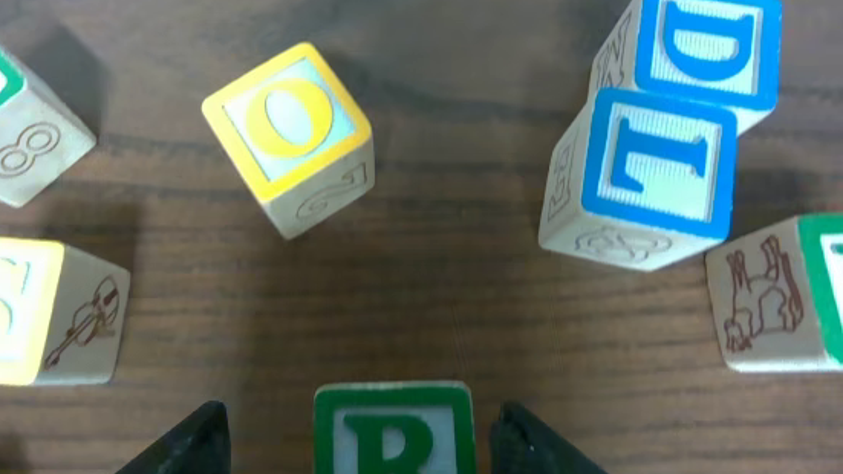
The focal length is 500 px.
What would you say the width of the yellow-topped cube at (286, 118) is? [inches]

1.2 in

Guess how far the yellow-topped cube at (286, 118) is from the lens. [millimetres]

108 mm

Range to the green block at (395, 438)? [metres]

0.090 m

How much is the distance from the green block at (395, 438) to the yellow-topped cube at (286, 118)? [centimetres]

6.9 cm

